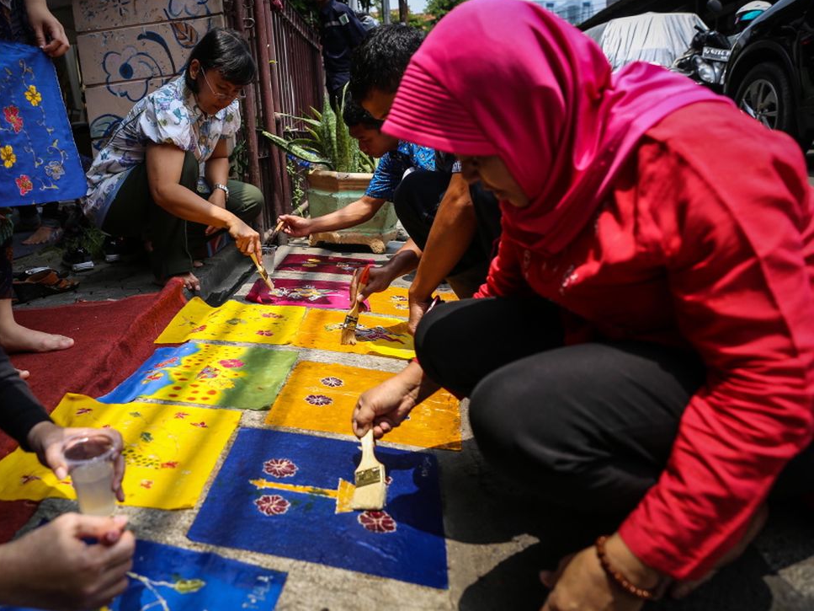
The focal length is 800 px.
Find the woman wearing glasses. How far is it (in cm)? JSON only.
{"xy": [177, 159], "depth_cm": 304.4}
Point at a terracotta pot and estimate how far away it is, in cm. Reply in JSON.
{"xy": [339, 197], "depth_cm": 407.2}
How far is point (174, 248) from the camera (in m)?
3.186
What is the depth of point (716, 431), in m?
1.432
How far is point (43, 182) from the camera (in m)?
2.610
